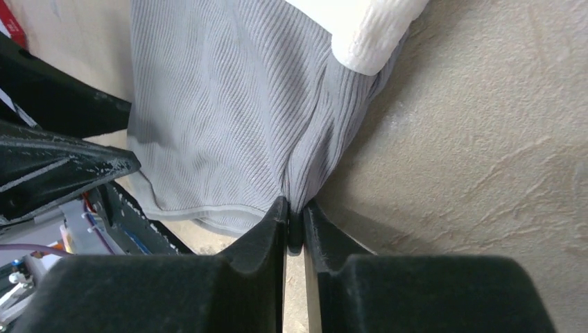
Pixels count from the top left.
[request] Can you tell me the distance from the gripper's fingers to the ribbed grey cloth at x=249, y=105?
[1] 2.9 centimetres
[2] 5.2 centimetres
[reply] 2
